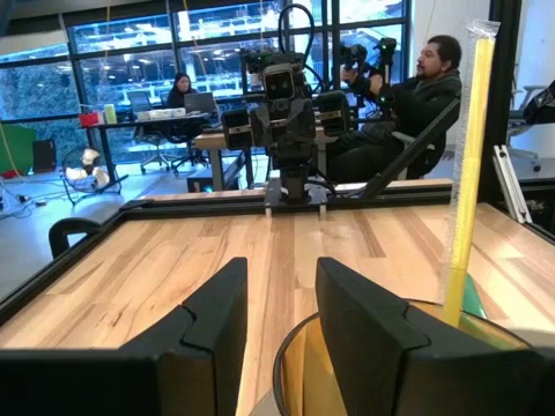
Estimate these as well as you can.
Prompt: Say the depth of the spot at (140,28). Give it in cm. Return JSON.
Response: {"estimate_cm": 411.0}

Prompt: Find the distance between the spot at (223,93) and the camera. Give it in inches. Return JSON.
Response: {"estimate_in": 167.7}

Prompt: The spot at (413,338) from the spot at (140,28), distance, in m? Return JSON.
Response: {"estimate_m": 4.798}

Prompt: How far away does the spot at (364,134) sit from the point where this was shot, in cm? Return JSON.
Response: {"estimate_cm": 223.2}

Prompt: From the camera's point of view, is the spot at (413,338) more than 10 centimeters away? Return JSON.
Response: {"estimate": false}

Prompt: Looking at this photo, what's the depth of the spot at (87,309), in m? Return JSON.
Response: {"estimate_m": 0.451}

